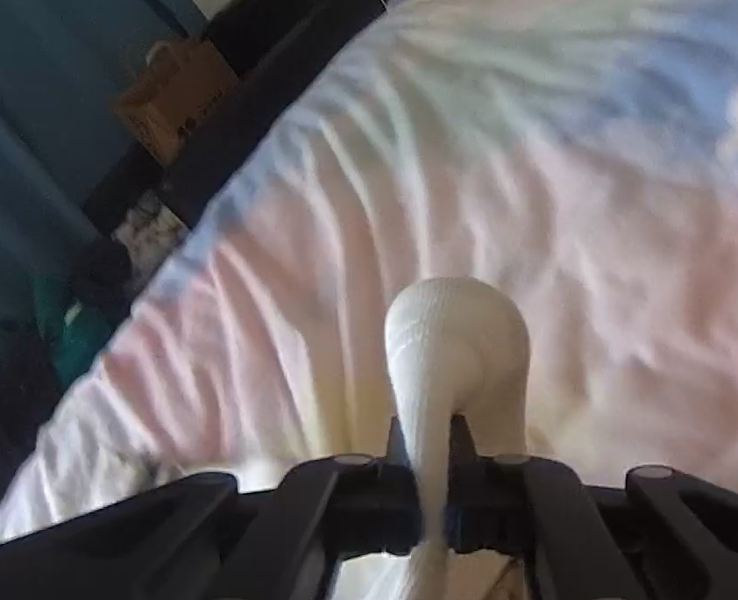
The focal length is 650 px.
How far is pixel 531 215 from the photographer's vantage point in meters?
0.365

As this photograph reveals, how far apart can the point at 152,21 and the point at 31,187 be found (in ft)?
1.789

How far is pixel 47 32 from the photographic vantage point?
1.435 meters

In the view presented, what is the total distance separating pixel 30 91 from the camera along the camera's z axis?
4.668ft

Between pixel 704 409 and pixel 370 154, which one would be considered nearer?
pixel 704 409

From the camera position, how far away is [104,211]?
1.519 metres

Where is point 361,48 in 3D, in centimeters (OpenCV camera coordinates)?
(-1.2, -29.4, 72.8)

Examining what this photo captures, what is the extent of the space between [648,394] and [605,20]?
327 mm

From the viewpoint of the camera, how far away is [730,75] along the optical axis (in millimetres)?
320

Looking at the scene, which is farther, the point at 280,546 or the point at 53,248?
the point at 53,248

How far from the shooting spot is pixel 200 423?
43.1cm

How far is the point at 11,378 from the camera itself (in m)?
1.044

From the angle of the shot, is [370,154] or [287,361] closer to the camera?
[287,361]

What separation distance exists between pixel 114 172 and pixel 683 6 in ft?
4.729

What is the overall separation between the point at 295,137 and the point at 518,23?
0.840 ft

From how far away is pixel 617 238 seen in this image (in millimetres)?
310

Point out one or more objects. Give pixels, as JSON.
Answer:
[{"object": "white sock", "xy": [456, 345]}, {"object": "pastel tie-dye bed cover", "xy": [719, 222]}]

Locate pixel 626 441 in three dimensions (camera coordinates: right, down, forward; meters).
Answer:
(0.101, 0.057, 0.240)
